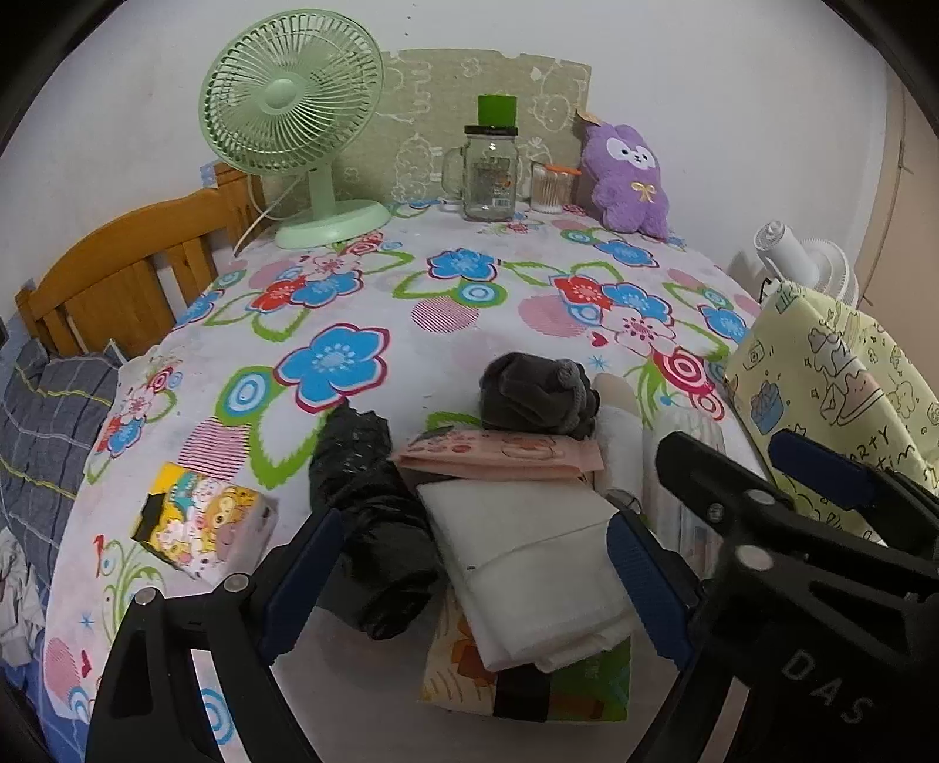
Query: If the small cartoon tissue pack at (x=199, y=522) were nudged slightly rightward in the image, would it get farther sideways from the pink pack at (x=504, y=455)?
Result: No.
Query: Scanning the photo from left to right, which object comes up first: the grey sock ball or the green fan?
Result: The green fan.
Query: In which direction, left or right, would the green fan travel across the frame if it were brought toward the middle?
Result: Right.
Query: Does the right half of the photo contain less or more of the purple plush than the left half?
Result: More.
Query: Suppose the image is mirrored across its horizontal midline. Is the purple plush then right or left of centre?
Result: Right.
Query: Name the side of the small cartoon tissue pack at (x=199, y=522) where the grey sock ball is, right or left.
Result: Right.
